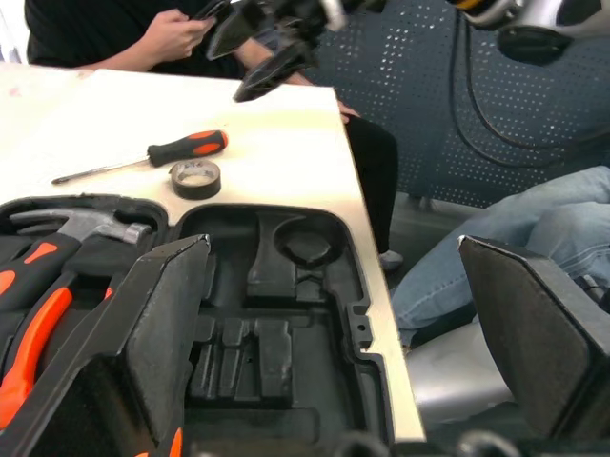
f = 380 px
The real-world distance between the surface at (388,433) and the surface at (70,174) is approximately 36.7 centimeters.
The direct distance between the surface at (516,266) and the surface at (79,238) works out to 29.9 centimeters.
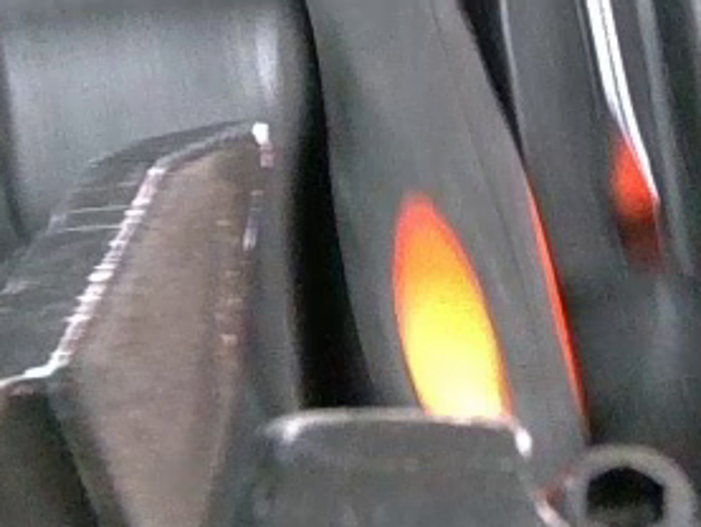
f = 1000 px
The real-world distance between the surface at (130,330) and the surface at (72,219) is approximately 1.1 centimeters.
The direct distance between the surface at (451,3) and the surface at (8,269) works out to 6.9 centimeters.
